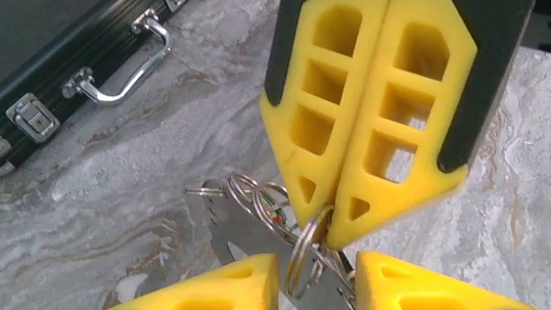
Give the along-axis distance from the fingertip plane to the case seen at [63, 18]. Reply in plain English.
The case is 309 mm ahead.
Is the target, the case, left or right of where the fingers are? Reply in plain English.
left
